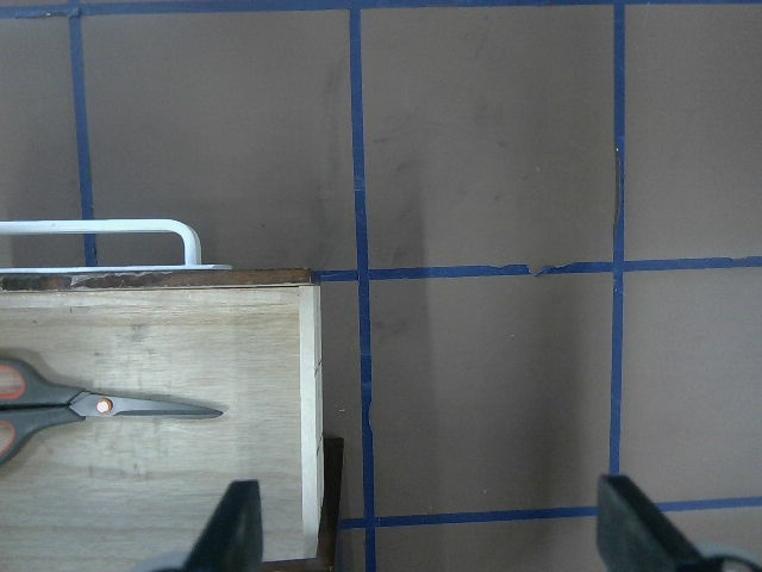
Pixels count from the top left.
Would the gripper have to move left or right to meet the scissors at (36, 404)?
Left, no doubt.
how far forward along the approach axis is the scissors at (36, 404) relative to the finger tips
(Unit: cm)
About 21.8 cm.
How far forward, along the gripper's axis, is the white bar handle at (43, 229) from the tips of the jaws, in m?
Still 0.222 m.
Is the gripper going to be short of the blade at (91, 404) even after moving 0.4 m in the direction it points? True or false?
false
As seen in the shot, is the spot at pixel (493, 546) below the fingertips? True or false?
True.
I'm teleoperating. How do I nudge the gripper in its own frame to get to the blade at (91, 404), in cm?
The TCP reaches the blade at (91, 404) after a tool-frame translation of 21.7 cm to the left, 4.5 cm down and 22.2 cm forward.
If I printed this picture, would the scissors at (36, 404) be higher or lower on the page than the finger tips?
In the picture, the scissors at (36, 404) appears higher than the finger tips.
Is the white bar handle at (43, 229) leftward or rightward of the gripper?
It's left for the white bar handle at (43, 229).
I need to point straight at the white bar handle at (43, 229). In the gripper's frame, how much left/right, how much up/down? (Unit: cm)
Shift 24.4 cm to the left and 7.7 cm up.
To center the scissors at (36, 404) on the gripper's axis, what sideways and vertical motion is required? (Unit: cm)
To line the gripper up with the scissors at (36, 404) in its own frame, it should move 25.3 cm to the left and 4.4 cm down.
